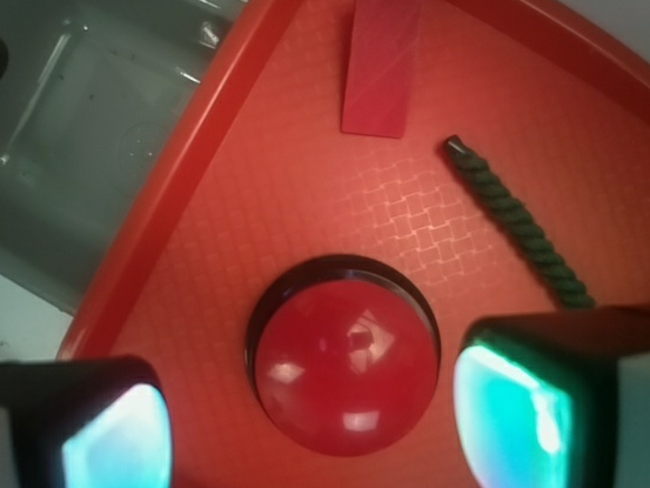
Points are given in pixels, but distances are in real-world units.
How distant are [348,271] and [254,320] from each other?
0.045 m

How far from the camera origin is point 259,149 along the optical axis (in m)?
0.175

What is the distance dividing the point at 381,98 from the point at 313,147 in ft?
0.121

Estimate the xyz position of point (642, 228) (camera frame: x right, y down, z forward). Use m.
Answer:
(0.153, -0.007, 0.178)

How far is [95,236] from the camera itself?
0.200m

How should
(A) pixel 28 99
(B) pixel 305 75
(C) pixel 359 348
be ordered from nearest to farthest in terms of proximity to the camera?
(C) pixel 359 348
(B) pixel 305 75
(A) pixel 28 99

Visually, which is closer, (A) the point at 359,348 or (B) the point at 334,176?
(A) the point at 359,348

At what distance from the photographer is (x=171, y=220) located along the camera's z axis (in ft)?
0.564

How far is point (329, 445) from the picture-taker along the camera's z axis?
0.147 meters

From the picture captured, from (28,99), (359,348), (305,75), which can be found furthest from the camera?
(28,99)

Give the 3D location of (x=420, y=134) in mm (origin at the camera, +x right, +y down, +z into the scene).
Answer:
(43, -50, 176)

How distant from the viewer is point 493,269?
0.177 m

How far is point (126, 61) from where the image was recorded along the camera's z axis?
20.2 cm

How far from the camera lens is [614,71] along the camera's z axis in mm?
169

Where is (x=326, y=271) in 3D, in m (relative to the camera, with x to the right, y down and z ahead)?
(0.000, 0.011, 0.160)

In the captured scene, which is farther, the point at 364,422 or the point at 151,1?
the point at 151,1

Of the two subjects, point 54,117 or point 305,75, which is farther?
point 54,117

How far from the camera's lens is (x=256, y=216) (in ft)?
0.577

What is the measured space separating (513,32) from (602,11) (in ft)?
0.174

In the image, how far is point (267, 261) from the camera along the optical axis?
0.578ft

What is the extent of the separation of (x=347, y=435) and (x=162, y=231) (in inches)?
4.55

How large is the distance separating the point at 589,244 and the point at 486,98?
8.4 centimetres
